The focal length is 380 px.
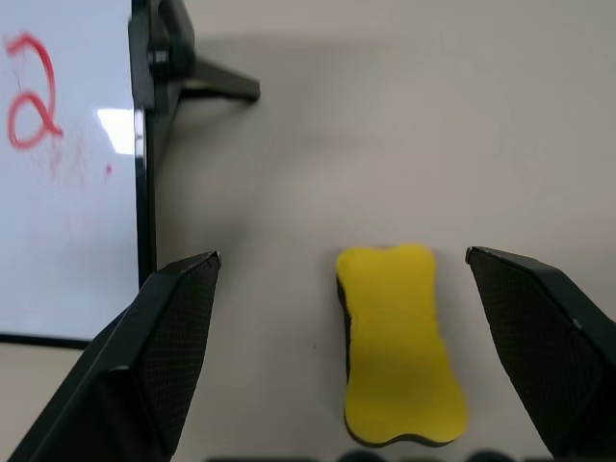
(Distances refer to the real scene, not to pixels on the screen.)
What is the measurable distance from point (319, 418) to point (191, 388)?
0.258 feet

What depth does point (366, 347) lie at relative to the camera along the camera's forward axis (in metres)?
0.14

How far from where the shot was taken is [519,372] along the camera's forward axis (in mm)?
79

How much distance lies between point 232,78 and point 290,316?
11.0 cm

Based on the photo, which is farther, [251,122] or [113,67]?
[251,122]

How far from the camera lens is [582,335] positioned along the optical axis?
2.44 inches

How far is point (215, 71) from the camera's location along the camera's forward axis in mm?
156

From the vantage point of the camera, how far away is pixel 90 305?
0.15 meters

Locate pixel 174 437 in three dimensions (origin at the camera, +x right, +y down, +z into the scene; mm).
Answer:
(-24, 39, 70)

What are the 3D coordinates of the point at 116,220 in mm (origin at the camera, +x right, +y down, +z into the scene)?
(-73, -4, 149)

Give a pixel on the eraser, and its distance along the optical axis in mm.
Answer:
[400,343], 143 mm

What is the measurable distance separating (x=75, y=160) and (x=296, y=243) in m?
0.10

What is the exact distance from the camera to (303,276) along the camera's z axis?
0.551 feet

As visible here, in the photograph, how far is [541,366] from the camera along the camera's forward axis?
0.07m

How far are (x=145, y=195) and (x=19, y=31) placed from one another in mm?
81

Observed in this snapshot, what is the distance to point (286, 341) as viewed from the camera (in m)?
0.16

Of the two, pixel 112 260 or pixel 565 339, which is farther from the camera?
pixel 112 260
